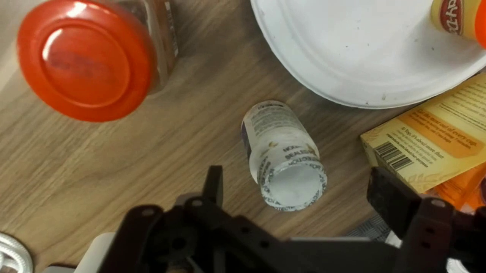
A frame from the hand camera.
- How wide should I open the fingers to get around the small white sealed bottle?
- 44 millimeters
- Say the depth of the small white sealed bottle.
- 167 millimeters
